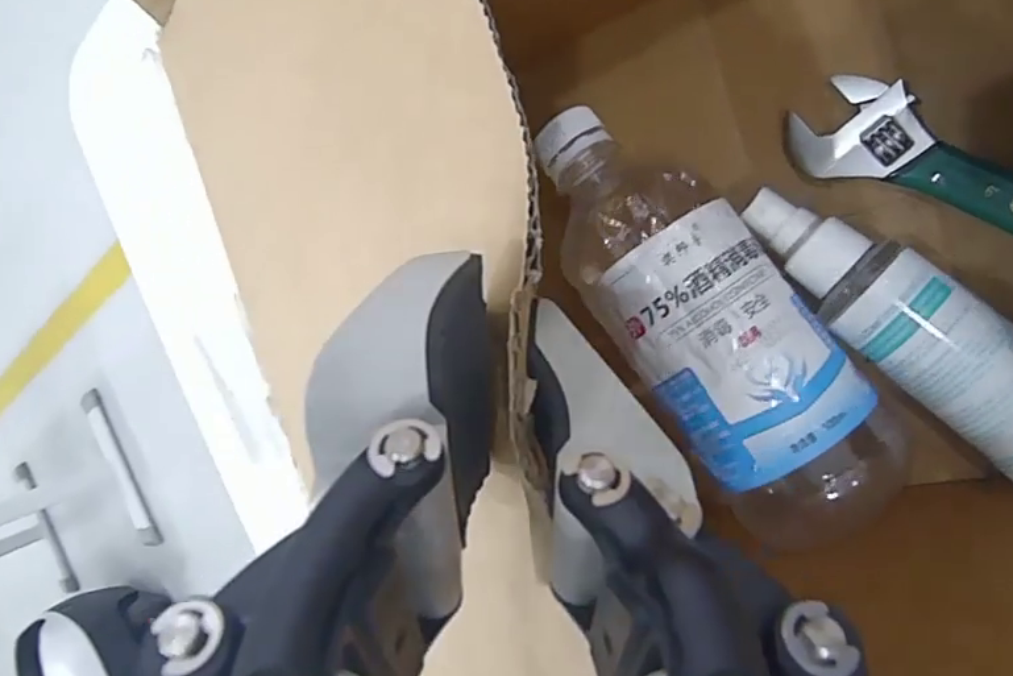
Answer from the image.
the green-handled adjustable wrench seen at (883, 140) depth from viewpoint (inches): 9.2
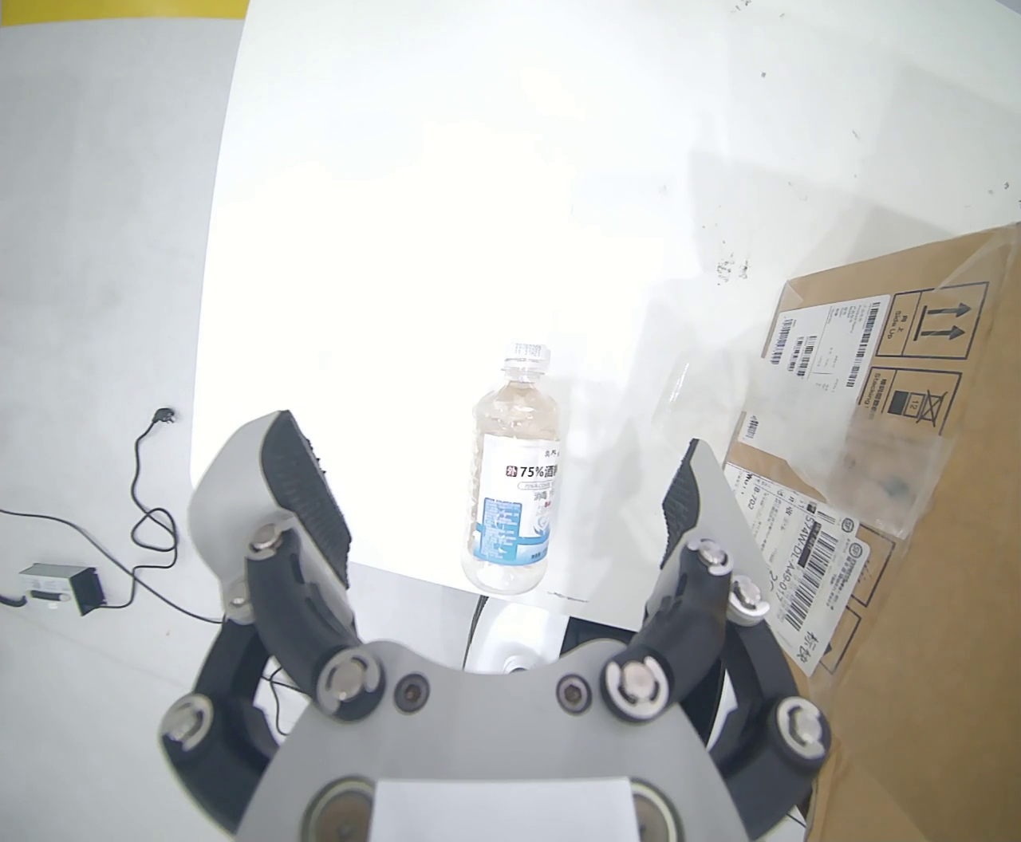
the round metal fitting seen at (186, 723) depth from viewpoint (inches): 2.3
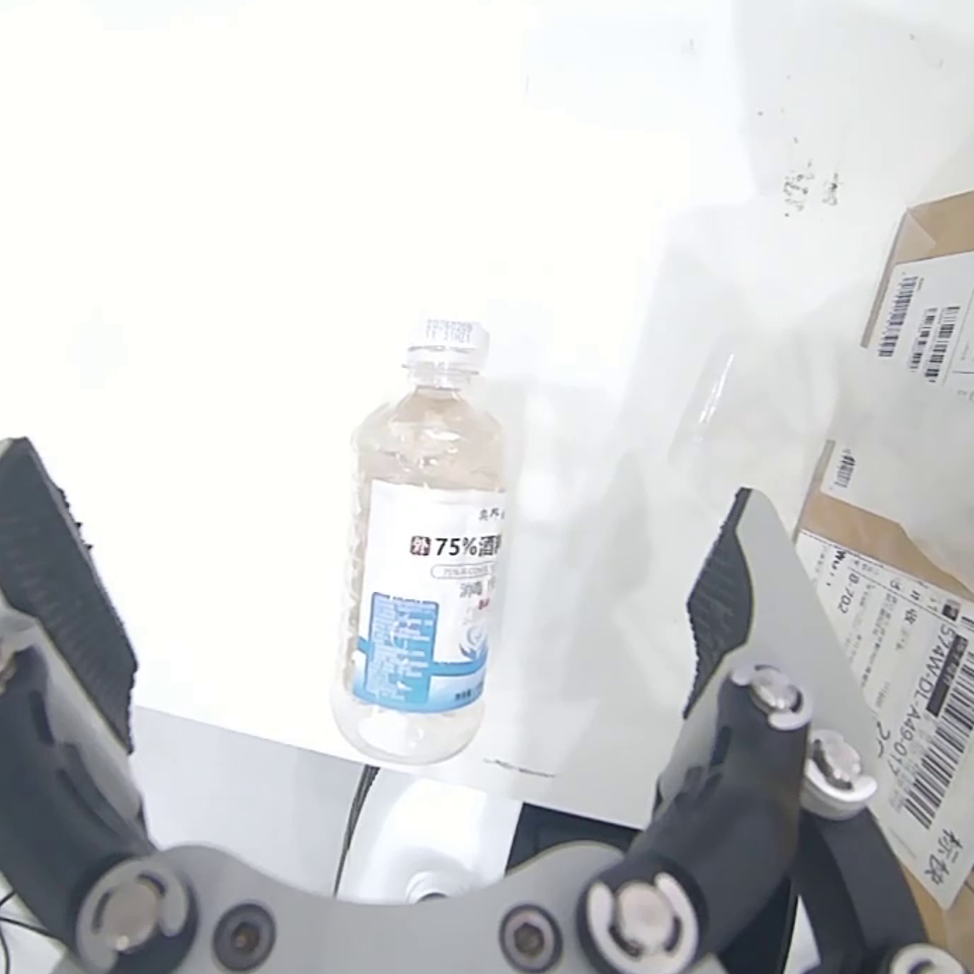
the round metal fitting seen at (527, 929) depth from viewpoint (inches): 2.3
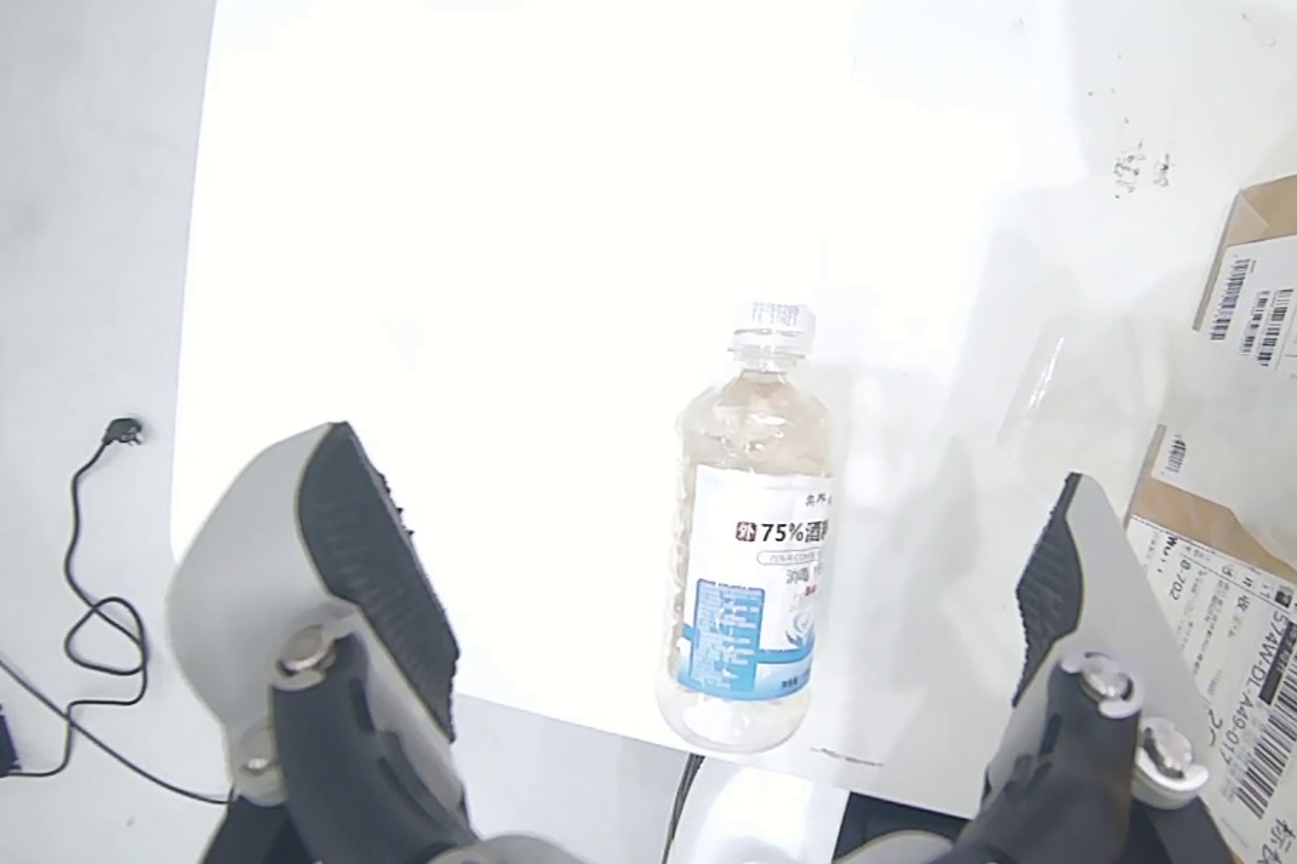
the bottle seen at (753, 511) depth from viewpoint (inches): 10.0
